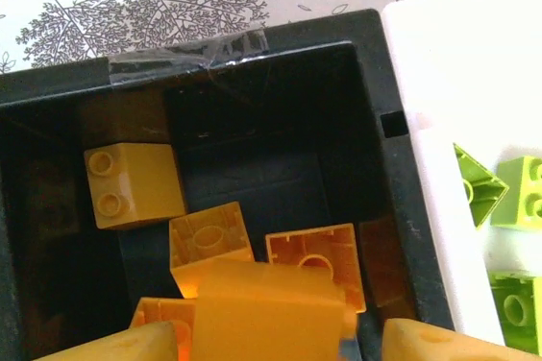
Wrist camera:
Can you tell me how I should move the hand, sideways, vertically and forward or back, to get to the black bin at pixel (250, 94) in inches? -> left 0.4 in, then up 1.9 in, then forward 2.3 in
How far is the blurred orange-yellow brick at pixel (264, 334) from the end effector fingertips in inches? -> 0.7 in
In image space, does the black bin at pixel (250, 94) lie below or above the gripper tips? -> above
